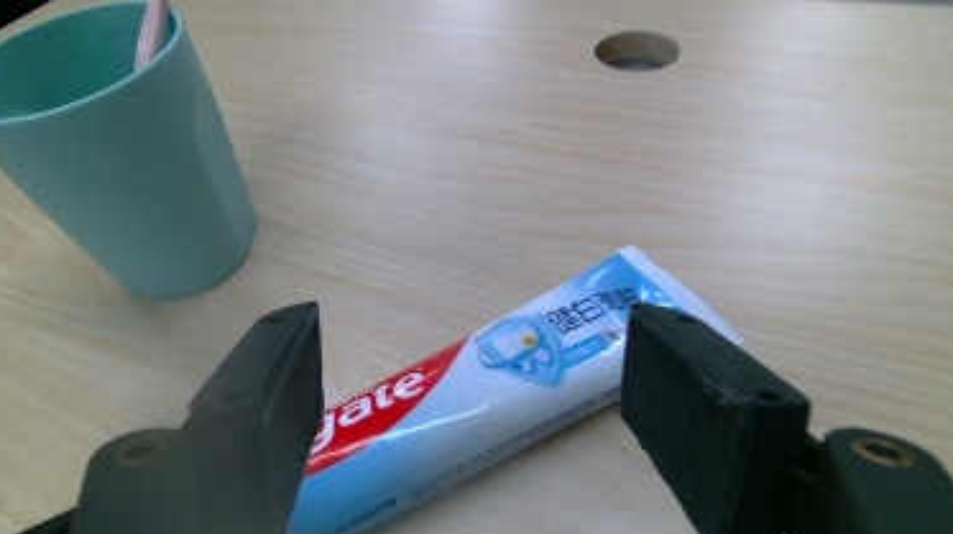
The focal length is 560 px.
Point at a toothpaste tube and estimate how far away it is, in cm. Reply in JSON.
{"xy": [522, 376], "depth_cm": 17.8}
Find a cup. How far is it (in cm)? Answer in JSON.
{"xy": [100, 134], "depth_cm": 18.4}
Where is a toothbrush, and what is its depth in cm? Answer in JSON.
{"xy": [154, 26], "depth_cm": 21.0}
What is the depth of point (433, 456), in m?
0.166
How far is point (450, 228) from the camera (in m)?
0.262
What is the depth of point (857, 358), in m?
0.193
